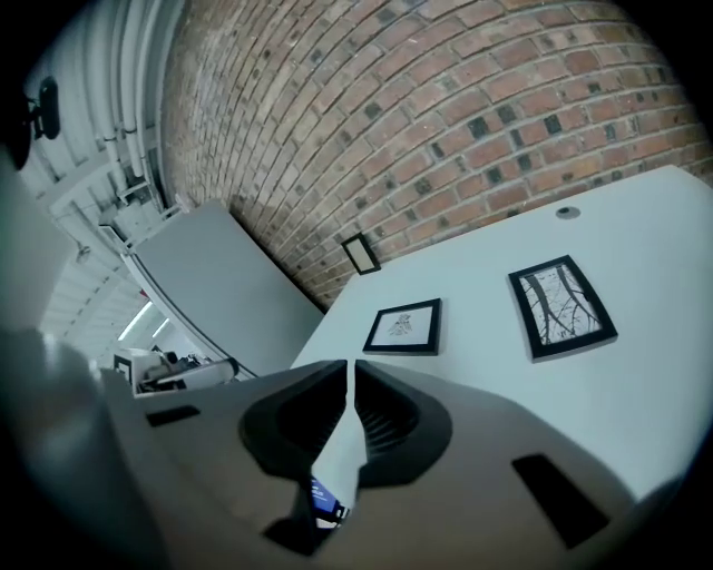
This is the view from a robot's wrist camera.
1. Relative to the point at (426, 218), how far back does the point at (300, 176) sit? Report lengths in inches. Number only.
2.8
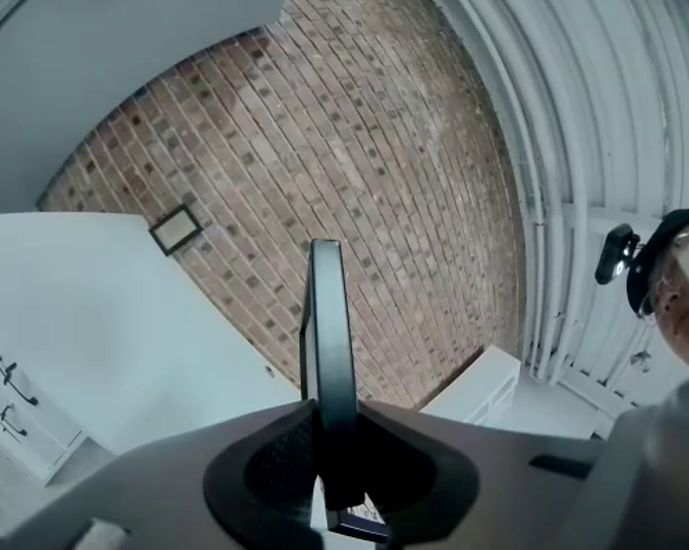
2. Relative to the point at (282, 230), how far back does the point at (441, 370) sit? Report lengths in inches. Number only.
22.4
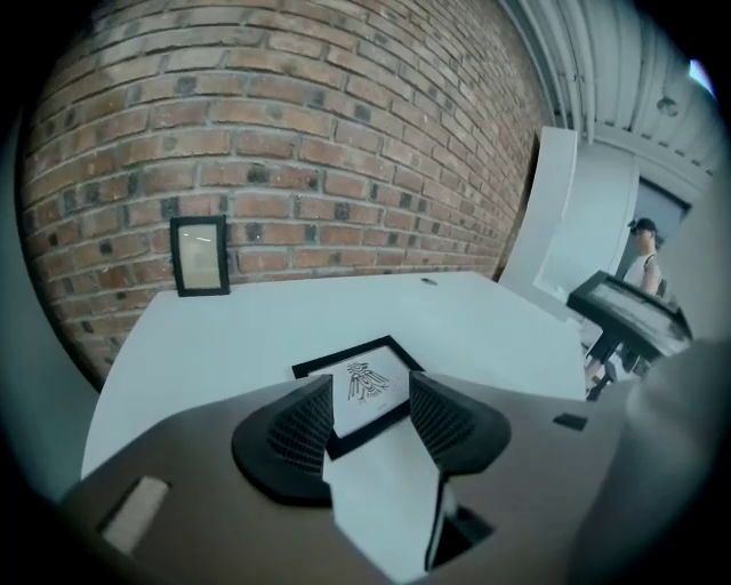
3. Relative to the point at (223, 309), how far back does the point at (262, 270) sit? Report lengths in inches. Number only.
3.8
